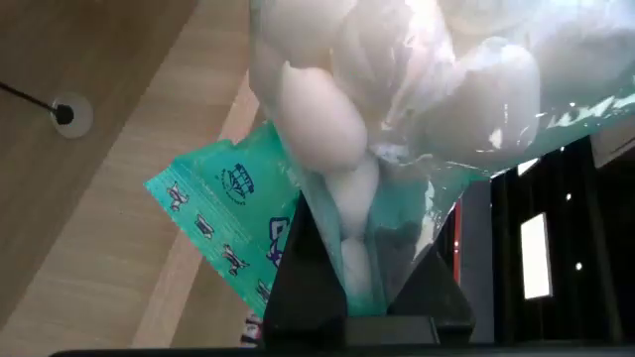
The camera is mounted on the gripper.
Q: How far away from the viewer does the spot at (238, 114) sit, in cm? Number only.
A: 28.5
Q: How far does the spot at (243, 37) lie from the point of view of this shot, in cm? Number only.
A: 53.9
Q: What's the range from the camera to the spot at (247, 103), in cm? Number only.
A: 28.8
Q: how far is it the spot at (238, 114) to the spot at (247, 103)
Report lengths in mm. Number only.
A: 13
